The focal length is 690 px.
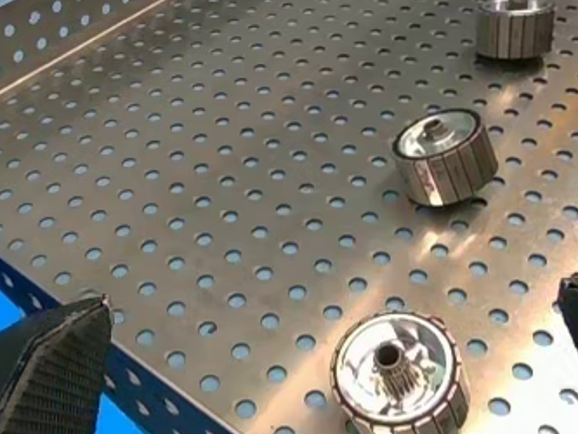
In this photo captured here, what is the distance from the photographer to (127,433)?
0.136m

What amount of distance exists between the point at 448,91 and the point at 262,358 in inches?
7.02

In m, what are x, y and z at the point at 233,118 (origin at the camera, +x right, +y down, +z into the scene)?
(-0.027, -0.048, 0.336)

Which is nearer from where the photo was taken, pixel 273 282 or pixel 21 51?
pixel 273 282

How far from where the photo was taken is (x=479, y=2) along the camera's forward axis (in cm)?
40.5

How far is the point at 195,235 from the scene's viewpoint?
282mm

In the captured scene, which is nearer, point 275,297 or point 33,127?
point 275,297

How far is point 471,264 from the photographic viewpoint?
26.2 centimetres

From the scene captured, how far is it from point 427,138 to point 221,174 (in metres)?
0.093

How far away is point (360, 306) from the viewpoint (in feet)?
0.820

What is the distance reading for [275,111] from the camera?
13.36 inches

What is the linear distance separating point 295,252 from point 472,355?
7.8cm

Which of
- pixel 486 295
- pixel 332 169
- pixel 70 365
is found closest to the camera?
pixel 70 365

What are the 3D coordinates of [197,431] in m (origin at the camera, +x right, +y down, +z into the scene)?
(-0.026, 0.061, 0.193)

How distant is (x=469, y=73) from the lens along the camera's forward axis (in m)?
0.350

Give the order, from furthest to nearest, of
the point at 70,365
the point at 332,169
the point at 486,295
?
the point at 332,169
the point at 486,295
the point at 70,365

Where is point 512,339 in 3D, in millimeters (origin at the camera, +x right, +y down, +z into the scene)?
(76, 42, 235)

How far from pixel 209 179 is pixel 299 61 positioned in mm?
103

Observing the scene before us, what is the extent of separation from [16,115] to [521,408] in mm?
278

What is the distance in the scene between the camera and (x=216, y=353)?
238mm

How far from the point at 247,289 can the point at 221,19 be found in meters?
0.208

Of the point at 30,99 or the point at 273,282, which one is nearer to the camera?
the point at 273,282

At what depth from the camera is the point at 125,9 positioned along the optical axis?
0.414 meters
